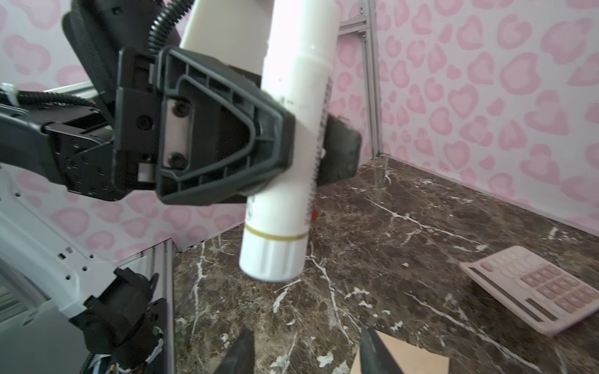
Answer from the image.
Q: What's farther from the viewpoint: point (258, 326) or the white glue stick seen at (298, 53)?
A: Point (258, 326).
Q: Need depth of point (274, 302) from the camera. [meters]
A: 0.462 m.
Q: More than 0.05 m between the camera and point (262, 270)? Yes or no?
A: Yes.
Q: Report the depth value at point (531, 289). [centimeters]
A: 35.2 cm.
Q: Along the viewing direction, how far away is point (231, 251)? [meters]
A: 0.608 m.
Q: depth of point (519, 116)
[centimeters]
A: 49.5 cm.
